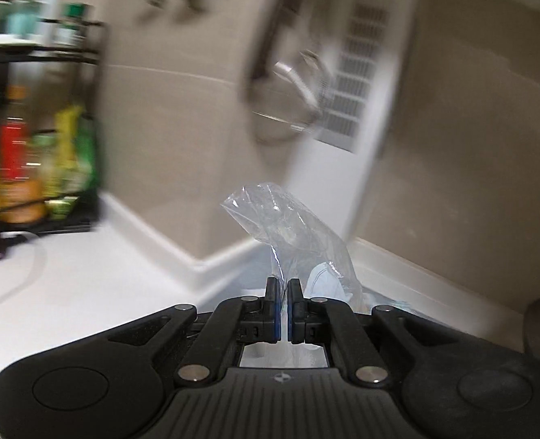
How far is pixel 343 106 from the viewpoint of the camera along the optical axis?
0.507 m

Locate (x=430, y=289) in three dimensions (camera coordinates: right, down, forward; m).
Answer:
(0.371, 0.165, 0.621)

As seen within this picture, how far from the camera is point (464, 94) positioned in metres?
0.499

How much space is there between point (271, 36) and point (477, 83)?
1.505 feet

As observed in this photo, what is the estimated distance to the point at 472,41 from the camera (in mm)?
454

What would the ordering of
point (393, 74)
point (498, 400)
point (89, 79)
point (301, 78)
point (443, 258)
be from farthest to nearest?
point (443, 258), point (89, 79), point (393, 74), point (301, 78), point (498, 400)

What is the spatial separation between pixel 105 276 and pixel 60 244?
0.142 meters

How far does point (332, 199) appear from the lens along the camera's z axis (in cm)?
56.9

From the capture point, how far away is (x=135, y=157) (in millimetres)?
504

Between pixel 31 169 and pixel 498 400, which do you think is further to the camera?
pixel 31 169

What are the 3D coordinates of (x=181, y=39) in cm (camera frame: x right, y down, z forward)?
(-13.8, -26.9, 38.6)

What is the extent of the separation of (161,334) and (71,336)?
37.1cm

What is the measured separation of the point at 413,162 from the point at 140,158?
0.551 m

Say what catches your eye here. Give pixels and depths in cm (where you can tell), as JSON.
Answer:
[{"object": "white counter", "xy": [68, 286], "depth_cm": 40.5}, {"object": "clear zip bag", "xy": [291, 221]}]

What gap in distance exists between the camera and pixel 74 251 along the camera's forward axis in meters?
0.485

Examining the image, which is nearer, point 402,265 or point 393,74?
point 393,74

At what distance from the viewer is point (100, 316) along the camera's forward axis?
0.377m

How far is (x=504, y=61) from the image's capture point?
1.398 feet
